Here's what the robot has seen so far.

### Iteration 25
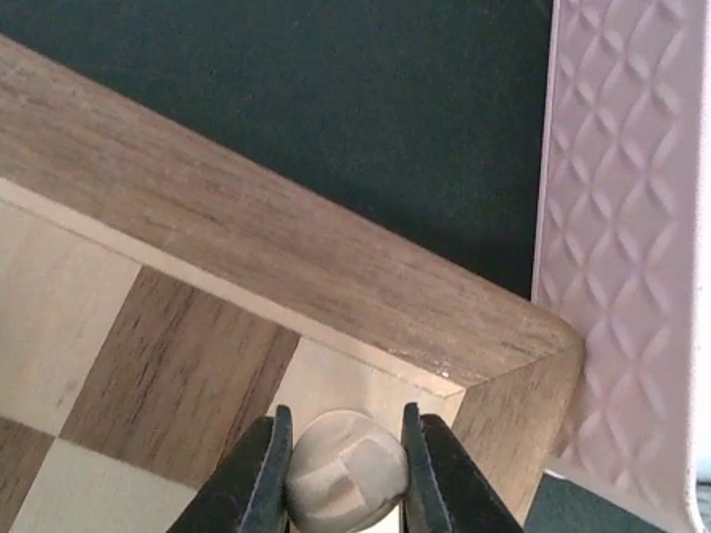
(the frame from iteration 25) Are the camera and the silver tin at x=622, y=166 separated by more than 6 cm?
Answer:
Yes

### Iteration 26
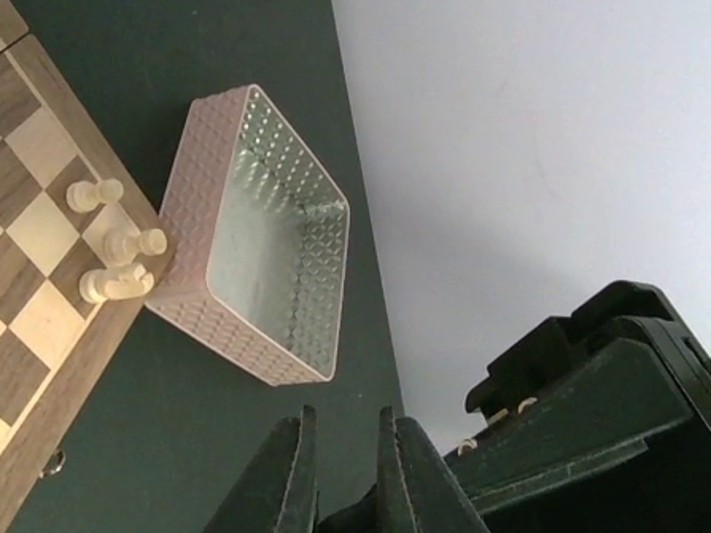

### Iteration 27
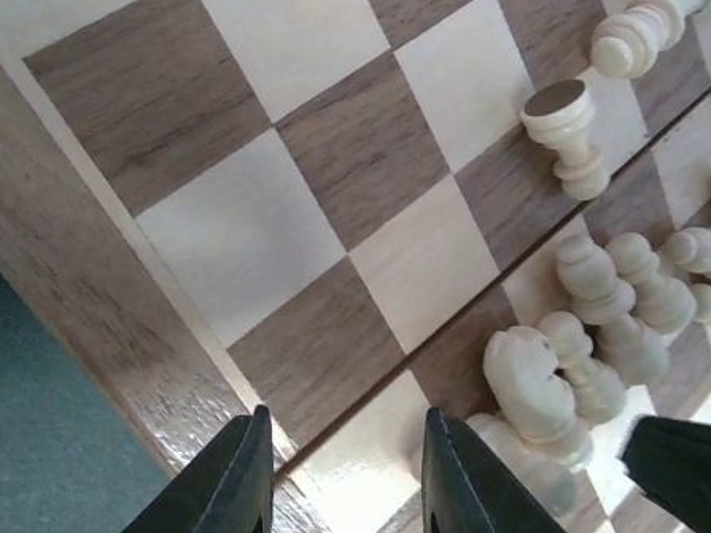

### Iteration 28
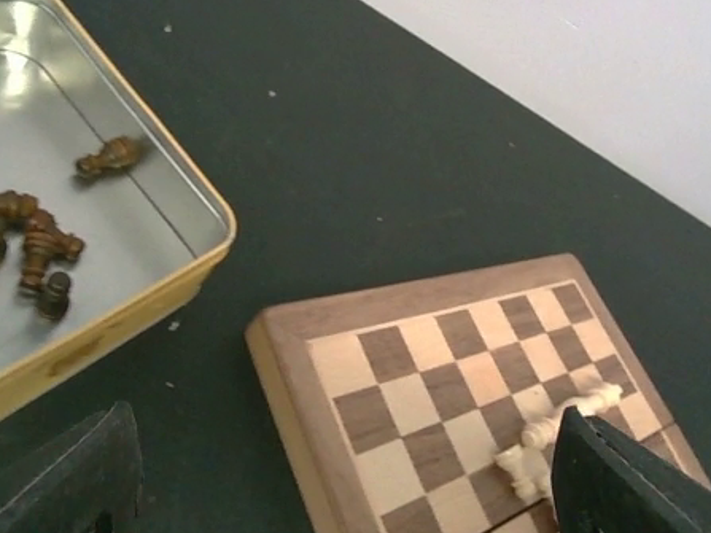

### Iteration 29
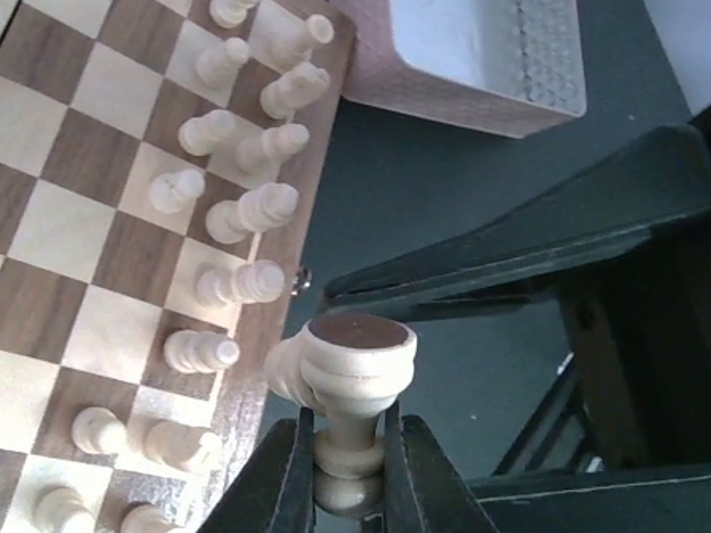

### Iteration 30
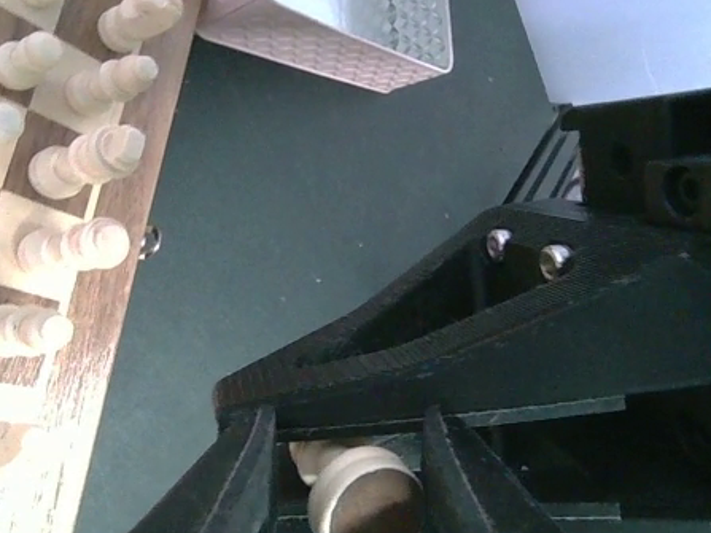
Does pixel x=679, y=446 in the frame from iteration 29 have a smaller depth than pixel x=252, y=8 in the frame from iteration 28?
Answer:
Yes
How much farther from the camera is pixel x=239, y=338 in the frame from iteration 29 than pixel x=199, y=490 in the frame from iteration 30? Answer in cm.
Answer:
19.8
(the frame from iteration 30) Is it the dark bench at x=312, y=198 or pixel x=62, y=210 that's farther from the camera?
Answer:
dark bench at x=312, y=198
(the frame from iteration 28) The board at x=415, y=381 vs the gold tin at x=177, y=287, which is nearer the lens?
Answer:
gold tin
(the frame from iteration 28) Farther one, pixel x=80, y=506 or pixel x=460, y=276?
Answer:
pixel x=460, y=276
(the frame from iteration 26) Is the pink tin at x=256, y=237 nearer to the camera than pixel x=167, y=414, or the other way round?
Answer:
pixel x=167, y=414
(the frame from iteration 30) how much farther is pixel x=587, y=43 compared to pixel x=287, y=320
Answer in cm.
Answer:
32.1
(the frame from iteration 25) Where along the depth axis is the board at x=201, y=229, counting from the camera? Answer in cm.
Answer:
10.6
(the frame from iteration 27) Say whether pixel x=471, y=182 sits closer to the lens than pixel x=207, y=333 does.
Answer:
No
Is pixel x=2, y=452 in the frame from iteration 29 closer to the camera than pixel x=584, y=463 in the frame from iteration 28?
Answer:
No
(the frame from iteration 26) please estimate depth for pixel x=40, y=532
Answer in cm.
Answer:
29.9
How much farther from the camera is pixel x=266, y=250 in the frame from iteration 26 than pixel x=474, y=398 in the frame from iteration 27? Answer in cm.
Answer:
36.8
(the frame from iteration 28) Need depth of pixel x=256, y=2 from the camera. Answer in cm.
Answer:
50.0
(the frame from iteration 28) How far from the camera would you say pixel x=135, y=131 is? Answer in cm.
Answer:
32.4
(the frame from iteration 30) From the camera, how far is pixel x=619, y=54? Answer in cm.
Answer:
64.8
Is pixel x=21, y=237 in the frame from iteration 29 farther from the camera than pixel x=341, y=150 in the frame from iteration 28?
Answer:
No
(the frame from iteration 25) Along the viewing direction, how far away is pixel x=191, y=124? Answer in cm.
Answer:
13.0
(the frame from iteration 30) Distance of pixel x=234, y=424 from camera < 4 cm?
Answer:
No
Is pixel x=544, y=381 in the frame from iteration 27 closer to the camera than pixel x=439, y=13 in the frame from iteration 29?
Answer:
Yes
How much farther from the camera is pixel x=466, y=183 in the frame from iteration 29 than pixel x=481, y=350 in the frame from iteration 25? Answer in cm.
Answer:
28.2
